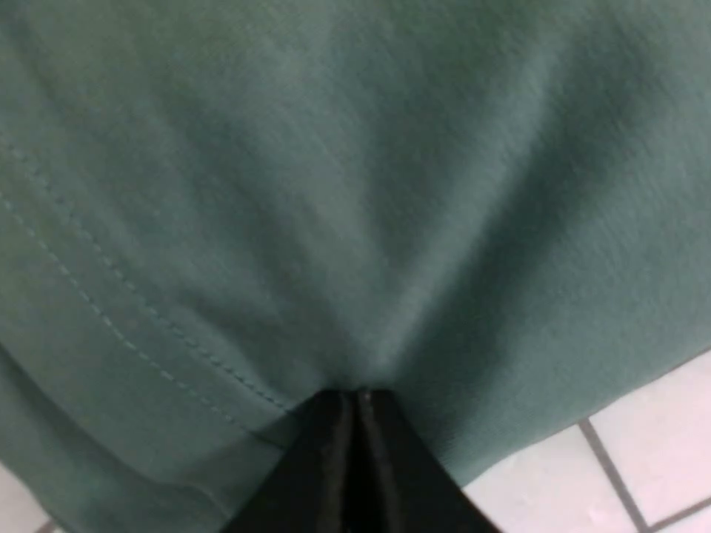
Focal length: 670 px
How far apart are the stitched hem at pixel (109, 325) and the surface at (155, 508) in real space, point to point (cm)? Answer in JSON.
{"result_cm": 3.8}

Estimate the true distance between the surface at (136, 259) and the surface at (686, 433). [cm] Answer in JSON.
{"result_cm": 11.3}

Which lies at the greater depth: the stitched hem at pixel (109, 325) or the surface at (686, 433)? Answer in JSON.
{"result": "surface at (686, 433)"}

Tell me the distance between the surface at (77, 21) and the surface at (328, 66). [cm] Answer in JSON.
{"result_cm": 3.7}

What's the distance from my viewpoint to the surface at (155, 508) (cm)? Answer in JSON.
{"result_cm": 12.2}

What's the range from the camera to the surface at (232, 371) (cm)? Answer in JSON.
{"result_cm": 11.2}

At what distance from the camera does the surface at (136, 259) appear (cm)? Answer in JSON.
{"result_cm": 10.7}

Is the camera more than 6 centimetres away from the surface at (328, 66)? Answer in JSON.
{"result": true}

